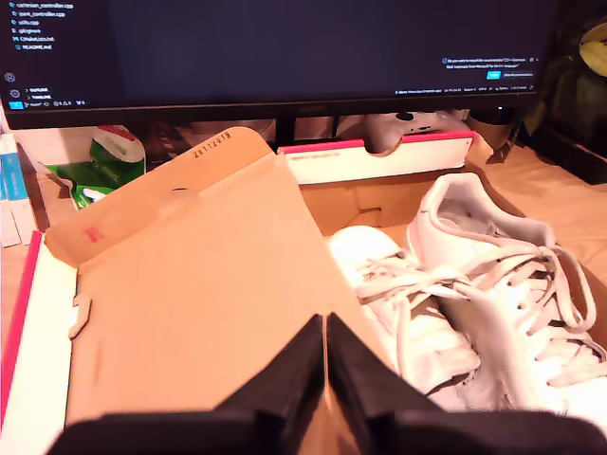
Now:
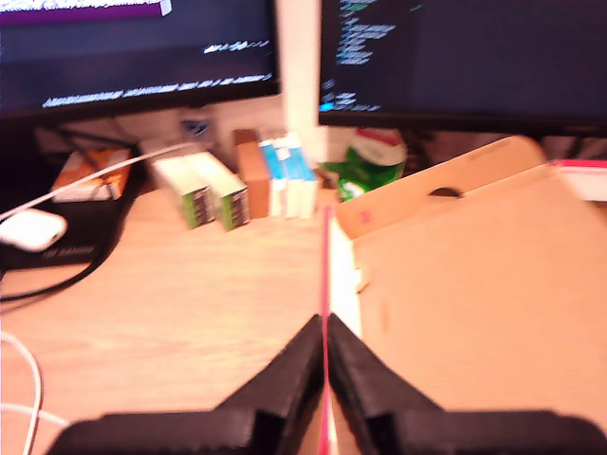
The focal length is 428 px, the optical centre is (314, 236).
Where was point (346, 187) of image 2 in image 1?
[83, 194]
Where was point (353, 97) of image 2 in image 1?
[45, 93]
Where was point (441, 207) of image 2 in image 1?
[176, 211]
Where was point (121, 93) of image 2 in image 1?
out of view
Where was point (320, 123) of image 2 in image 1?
[13, 126]
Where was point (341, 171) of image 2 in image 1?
[78, 175]
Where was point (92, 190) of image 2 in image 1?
out of view
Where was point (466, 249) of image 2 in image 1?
[190, 262]
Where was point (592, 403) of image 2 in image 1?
hidden
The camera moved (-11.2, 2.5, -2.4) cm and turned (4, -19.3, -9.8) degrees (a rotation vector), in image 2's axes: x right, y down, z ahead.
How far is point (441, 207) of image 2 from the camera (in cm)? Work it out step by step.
In image 1: (176, 211)
Lens distortion: small
Corrected for the turn = (176, 211) rotated by (-4, 19.3, 9.8) degrees = (328, 232)
Shift in x = 328 - 441 = -113 px
Pixels from centre = 328 - 314 = 14 px
Depth = (focal length * move right - pixels from centre * move ahead) / shift = (428 * (-11.2) - 14 * (-2.4)) / (-113) = (-4793.6 - (-33.6)) / (-113) = -4760 / (-113) = 42.1 cm
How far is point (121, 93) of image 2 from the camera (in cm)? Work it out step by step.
In image 1: out of view, so can't triangulate
Depth by eye: about 44.2 cm
